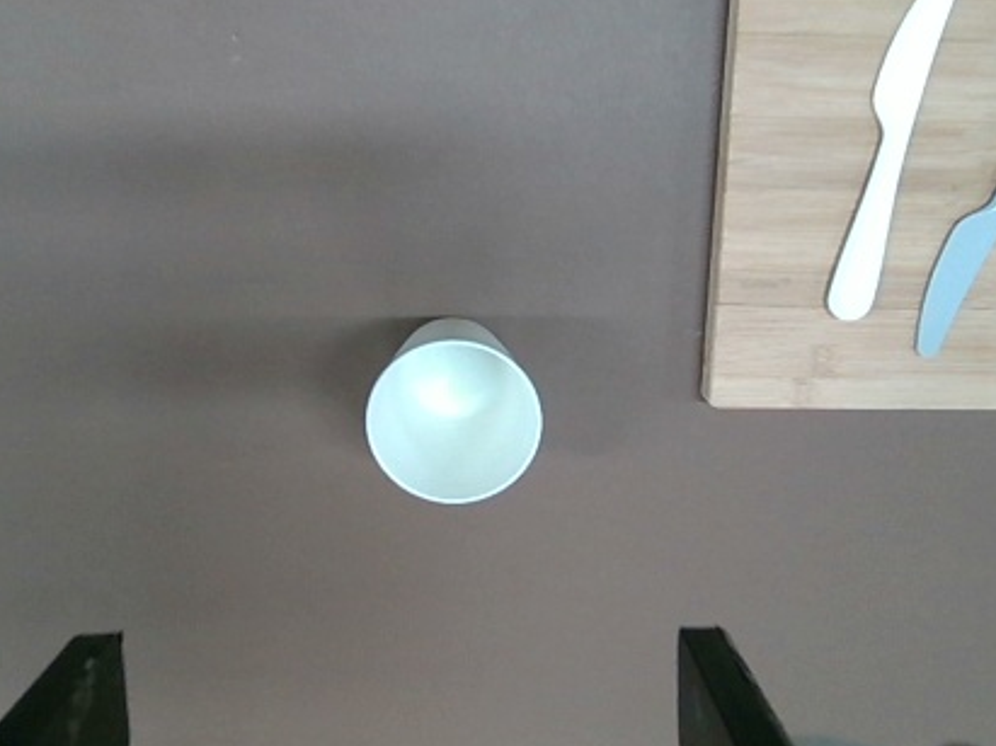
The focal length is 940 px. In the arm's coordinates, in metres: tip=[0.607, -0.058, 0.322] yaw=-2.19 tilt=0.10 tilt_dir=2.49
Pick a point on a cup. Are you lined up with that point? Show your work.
Cup: at (454, 420)
Where the gripper would land: (437, 287)
Gap right in the picture ≈ 0.008 m
Gap up in the picture ≈ -0.066 m
Picture right, in the arm's axes = (cos(yaw), sin(yaw)) = (cos(-2.19), sin(-2.19)) = (-0.580, -0.814)
Picture up, in the arm's axes = (-sin(yaw), cos(yaw)) = (0.814, -0.580)
Move = gap right × picture right + gap up × picture up = 0.008 × (-0.580, -0.814) + (-0.066) × (0.814, -0.580) = (-0.058, 0.032) m
New position = tip + move = (0.607, -0.058) + (-0.058, 0.032) = (0.549, -0.026) m
Length of the move = √((-0.058)² + 0.032²) = 0.066 m
Lined up (within 0.02 m)? 0.066 ≥ 0.02, so no
